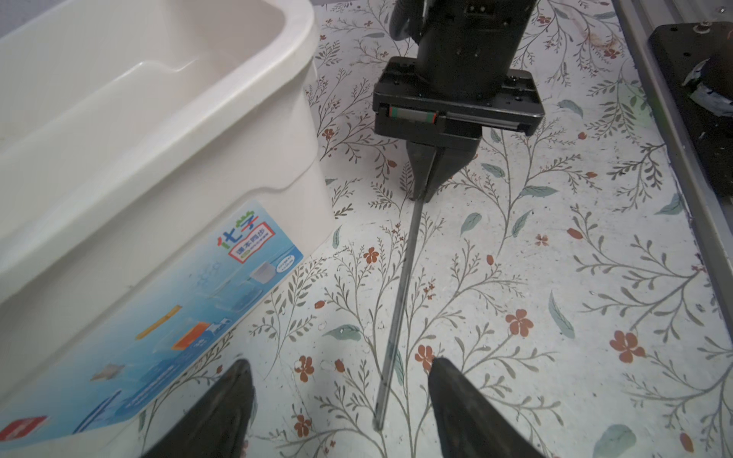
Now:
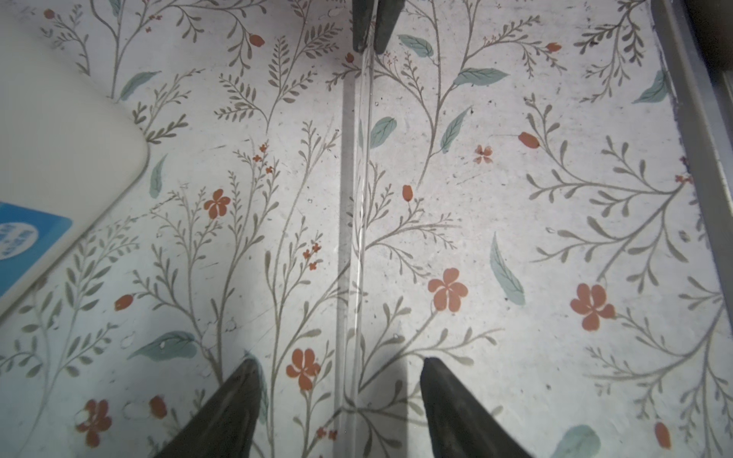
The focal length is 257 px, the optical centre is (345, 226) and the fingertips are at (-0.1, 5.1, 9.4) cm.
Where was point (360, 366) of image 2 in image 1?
[461, 361]
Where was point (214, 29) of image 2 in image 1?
[367, 156]
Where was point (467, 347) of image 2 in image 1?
[534, 360]
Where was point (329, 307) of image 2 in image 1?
[440, 322]
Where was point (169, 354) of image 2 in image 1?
[345, 337]
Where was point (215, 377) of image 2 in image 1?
[372, 354]
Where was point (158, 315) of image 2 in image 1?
[338, 314]
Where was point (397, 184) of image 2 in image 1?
[483, 253]
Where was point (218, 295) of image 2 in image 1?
[373, 307]
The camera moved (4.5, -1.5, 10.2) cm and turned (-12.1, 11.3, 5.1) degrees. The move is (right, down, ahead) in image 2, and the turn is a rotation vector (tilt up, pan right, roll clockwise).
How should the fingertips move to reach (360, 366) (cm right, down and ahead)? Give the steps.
In image 1: (461, 361)
Lens distortion: small
Without the rotation = (461, 361) rotated by (12.1, -11.3, -5.1) degrees = (406, 285)
Disparity in y = 285 - 366 = -81 px
Pixels from centre = 285 - 226 = 59 px
Depth = (focal length × move down - pixels from centre × move ahead) / disparity = (257 × (-1.5) - 59 × 10.2) / (-81) = (-385.5 - 601.8) / (-81) = -987.3 / (-81) = 12.2 cm
Right of the camera ≈ 0.7 cm
Down from the camera ≈ 6.2 cm
From the fingertips = (right, down, depth) - fingertips = (0.7, 6.2, 12.2) - (-0.1, 5.1, 9.4) = (0.8, 1.1, 2.8) cm
Between the fingers? no
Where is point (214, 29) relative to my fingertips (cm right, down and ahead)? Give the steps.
In image 1: (367, 156)
Lens distortion: small
Without the rotation = (367, 156) rotated by (12.1, -11.3, -5.1) degrees = (306, 93)
Disparity in x = 306 - 214 = 92 px
Pixels from centre = 306 - 345 = -39 px
Depth = (focal length × move right - pixels from centre × move ahead) / disparity = (257 × 4.5 - (-39) × 10.2) / 92 = (1156.5 - (-397.8)) / 92 = 1554.3 / 92 = 16.9 cm
Right of the camera ≈ -8.5 cm
Down from the camera ≈ -12.2 cm
From the fingertips = (right, down, depth) - fingertips = (-8.5, -12.2, 16.9) - (-0.1, 5.1, 9.4) = (-8.4, -17.3, 7.5) cm
Between the fingers? no
